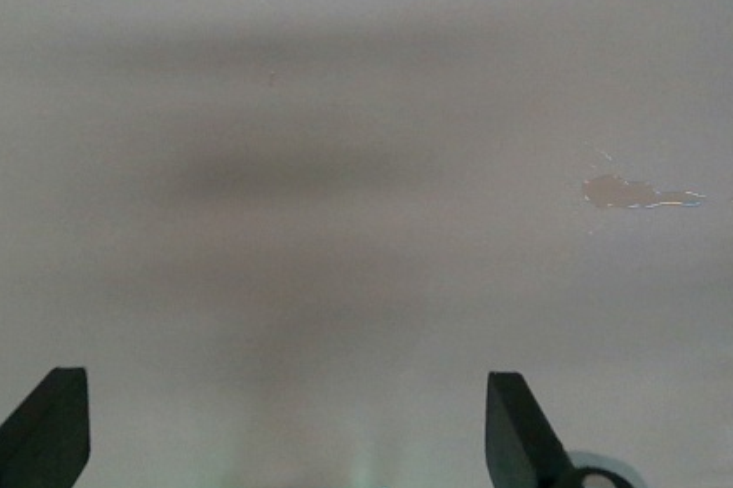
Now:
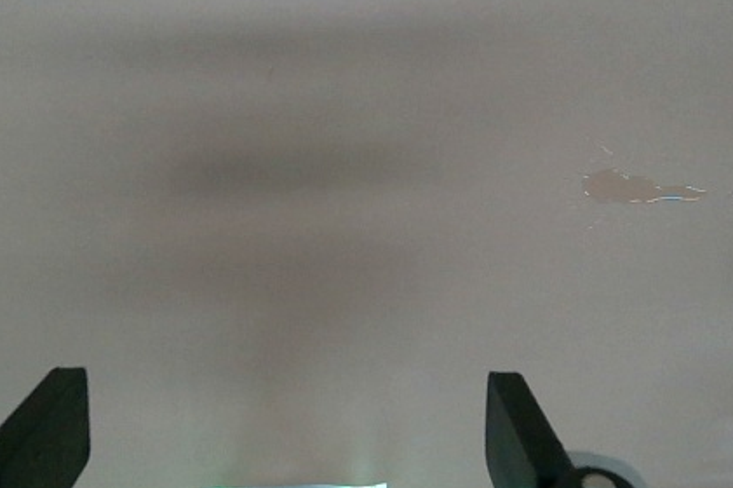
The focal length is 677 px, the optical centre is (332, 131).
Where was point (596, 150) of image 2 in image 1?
[596, 155]
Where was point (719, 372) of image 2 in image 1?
[720, 377]
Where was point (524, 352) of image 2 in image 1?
[524, 356]
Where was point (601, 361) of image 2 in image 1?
[601, 366]
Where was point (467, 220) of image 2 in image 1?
[467, 225]
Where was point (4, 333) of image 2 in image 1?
[4, 338]
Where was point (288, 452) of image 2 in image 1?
[288, 457]
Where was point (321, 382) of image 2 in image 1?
[321, 387]
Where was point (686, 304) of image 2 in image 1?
[686, 309]
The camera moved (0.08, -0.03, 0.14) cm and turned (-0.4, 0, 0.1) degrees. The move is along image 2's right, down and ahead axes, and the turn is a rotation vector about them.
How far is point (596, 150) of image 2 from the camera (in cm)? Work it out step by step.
Match in image 1: (596, 155)
Lens distortion: small
Corrected for the turn = (596, 155) rotated by (0.4, 0, -0.1) degrees = (596, 150)
Disparity in x = 596 - 596 = 0 px, too small to triangulate
Estimated depth ≈ 57.1 cm
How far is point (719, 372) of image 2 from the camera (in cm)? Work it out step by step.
Match in image 1: (720, 377)
Lens distortion: small
Corrected for the turn = (720, 377) rotated by (0.4, 0, -0.1) degrees = (719, 371)
Disparity in y = 371 - 372 = -1 px, too small to triangulate
Estimated depth ≈ 66.0 cm
